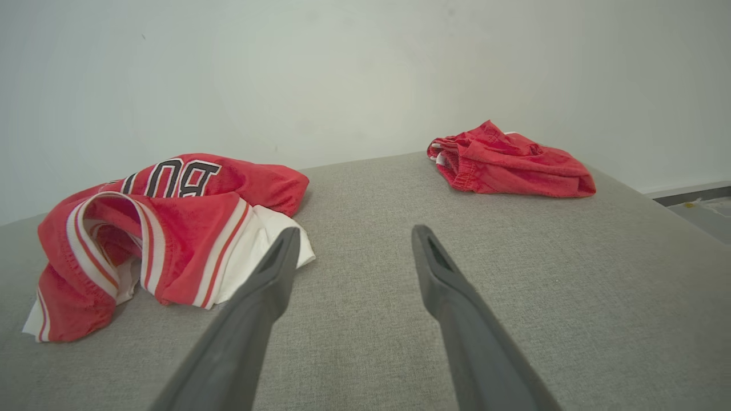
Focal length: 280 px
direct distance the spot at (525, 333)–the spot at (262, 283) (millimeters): 183
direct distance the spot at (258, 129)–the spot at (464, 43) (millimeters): 439
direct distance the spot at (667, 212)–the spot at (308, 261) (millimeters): 363
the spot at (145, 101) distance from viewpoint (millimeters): 532
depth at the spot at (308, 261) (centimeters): 23.9
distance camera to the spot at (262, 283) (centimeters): 7.9
